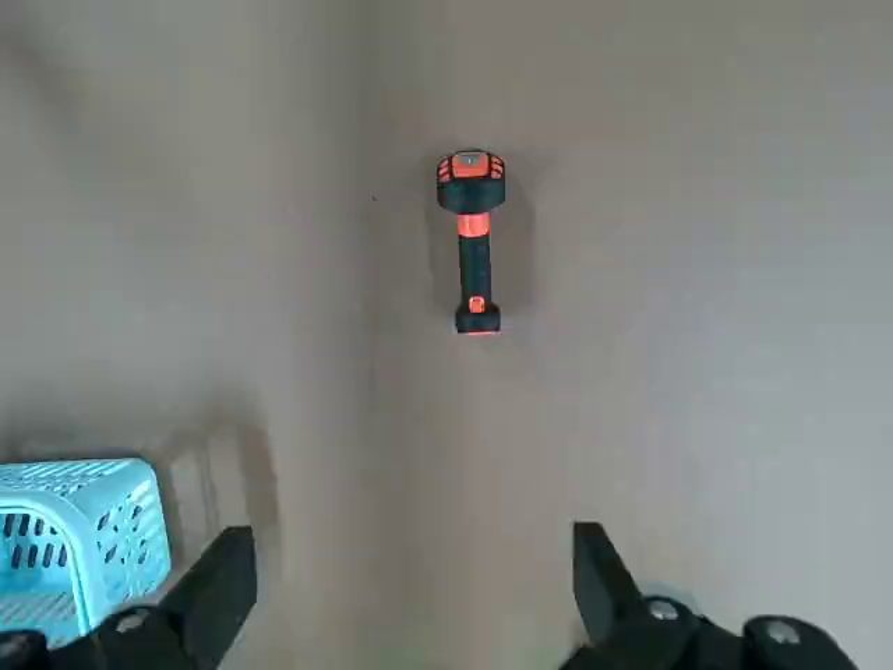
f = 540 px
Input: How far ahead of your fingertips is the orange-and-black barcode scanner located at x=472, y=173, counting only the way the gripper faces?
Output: Approximately 39.6 centimeters.
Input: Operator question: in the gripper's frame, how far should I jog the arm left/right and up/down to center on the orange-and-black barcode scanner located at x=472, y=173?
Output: To line the gripper up with the orange-and-black barcode scanner located at x=472, y=173 in its own frame, it should move 3.1 centimeters right and 17.0 centimeters up.
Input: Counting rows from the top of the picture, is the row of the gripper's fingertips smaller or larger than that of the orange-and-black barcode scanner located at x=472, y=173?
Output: The row number is larger for the gripper's fingertips.
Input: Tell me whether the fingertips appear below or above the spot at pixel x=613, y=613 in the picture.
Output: The fingertips appear above the spot at pixel x=613, y=613 in the picture.
